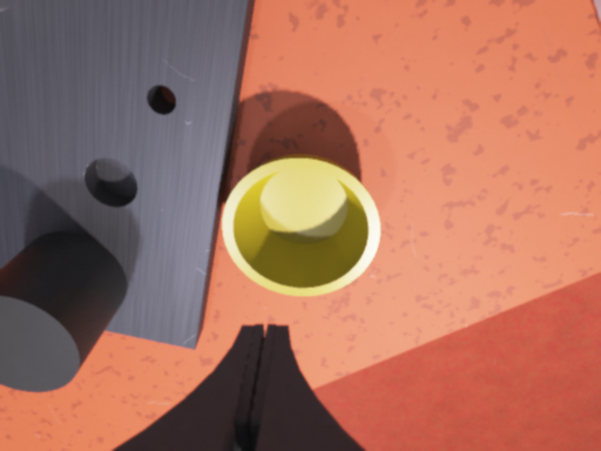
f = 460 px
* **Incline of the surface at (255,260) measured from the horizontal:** 77 degrees
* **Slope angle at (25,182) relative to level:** 0 degrees
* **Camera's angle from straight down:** 29 degrees
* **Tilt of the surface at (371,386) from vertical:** 90 degrees
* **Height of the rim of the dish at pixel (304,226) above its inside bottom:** 1 inch
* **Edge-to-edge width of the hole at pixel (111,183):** 1 inch
